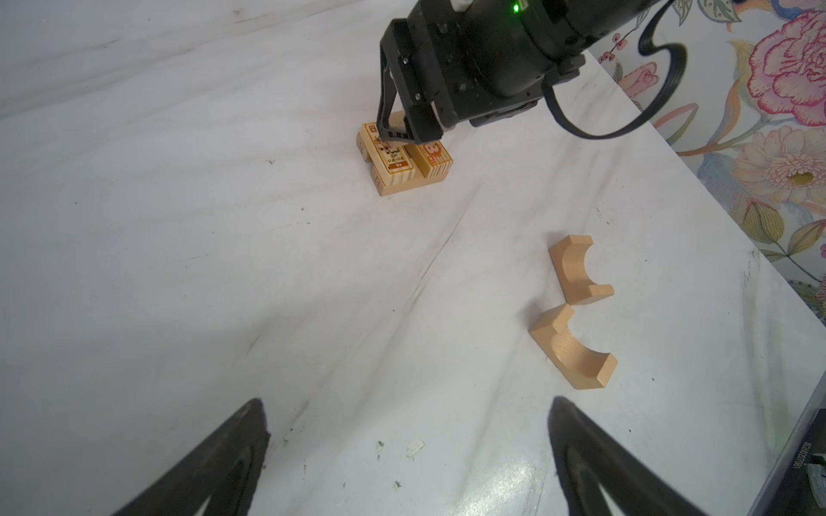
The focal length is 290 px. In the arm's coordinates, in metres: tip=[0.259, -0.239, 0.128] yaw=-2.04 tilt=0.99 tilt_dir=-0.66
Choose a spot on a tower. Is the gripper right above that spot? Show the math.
Tower: at (402, 156)
Where the gripper would land: (356, 418)
Offset right in the image ≈ 0.022 m
Offset up in the image ≈ 0.197 m
Image right, in the arm's axes = (cos(yaw), sin(yaw)) = (cos(-2.04), sin(-2.04)) = (-0.452, -0.892)
Image up, in the arm's axes = (-sin(yaw), cos(yaw)) = (0.892, -0.452)
Move = offset right × image right + offset up × image up = 0.022 × (-0.452, -0.892) + 0.197 × (0.892, -0.452) = (0.166, -0.109) m
Target = tip + move = (0.259, -0.239) + (0.166, -0.109) = (0.425, -0.348) m
Distance to move = √(0.166² + (-0.109)²) = 0.199 m
Lined up (within 0.02 m)? 0.199 ≥ 0.02, so no
